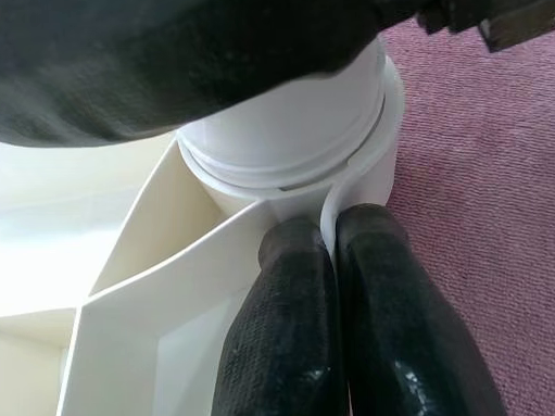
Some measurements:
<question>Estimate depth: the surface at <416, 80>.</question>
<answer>7 inches</answer>
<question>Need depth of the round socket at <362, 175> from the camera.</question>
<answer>4 inches</answer>
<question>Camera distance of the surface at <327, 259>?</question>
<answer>3 inches</answer>
